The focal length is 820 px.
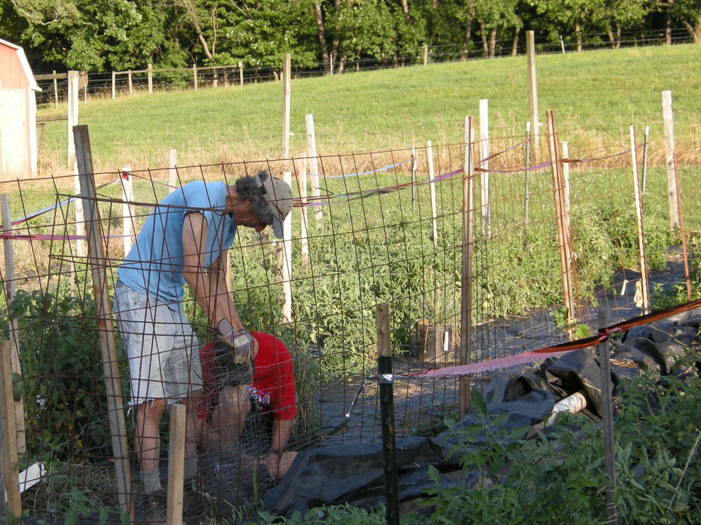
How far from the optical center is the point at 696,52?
99.6 feet

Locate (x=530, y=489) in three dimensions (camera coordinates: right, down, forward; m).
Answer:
(0.63, 0.80, 2.93)

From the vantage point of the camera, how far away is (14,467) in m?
2.52

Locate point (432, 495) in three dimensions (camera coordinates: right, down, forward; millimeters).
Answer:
(304, 868, 3062)

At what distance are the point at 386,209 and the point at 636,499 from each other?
29.1 ft

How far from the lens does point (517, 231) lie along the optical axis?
7.69 metres

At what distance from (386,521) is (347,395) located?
8.20 ft

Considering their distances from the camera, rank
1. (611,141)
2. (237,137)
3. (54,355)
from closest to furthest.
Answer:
(54,355), (611,141), (237,137)

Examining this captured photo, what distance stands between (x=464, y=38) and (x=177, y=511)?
140ft

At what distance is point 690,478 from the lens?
3.03 m

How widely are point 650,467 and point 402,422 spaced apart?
1.62m

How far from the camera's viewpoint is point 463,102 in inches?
1002

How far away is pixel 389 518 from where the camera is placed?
2543 mm

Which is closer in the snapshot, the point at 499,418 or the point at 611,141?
the point at 499,418

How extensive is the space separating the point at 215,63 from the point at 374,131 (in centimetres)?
2002

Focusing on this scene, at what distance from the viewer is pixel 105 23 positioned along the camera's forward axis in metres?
35.3

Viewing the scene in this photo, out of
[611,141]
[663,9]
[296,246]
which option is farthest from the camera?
[663,9]

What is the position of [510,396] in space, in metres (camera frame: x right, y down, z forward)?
(0.85, 0.72, 4.44)

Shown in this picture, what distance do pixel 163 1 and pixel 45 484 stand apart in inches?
1510

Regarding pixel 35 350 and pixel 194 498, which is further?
pixel 35 350

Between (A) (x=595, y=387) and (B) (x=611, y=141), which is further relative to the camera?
(B) (x=611, y=141)

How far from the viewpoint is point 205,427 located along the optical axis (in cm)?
347

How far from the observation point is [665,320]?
18.3ft
